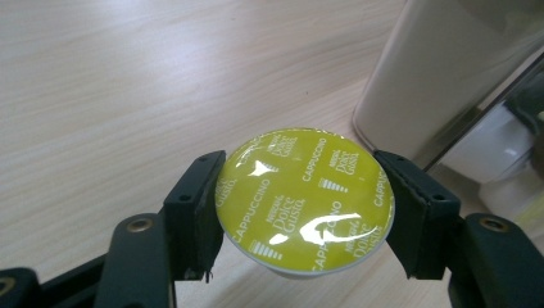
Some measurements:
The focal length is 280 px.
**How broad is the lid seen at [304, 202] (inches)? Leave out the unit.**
1.9

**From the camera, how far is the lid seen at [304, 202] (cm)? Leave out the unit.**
7.6

